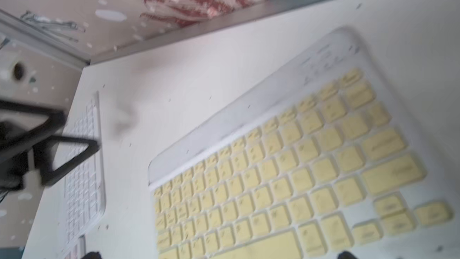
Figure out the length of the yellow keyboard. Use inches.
Around 9.2 inches.

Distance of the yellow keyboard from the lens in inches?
Around 7.4 inches.

